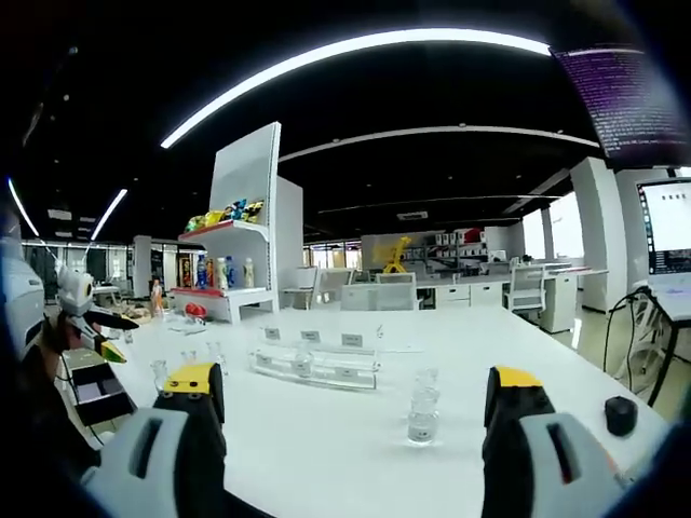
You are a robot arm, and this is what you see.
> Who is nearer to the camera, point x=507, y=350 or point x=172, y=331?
point x=507, y=350
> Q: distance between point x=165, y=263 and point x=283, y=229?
approximately 19.9 ft
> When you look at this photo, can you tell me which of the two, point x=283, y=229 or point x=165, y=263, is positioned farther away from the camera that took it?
point x=165, y=263
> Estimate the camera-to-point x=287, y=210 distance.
approximately 11.9 ft
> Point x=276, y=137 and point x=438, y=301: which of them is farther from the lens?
point x=438, y=301
